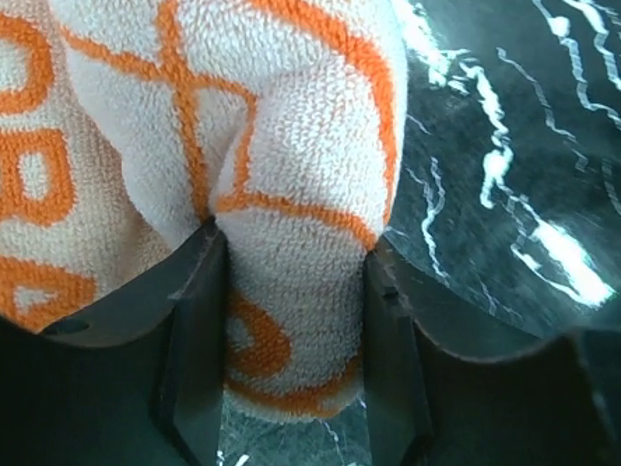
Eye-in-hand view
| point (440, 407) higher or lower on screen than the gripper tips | lower |
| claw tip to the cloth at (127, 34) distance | 2.7 in |
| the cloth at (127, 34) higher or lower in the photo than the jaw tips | higher |
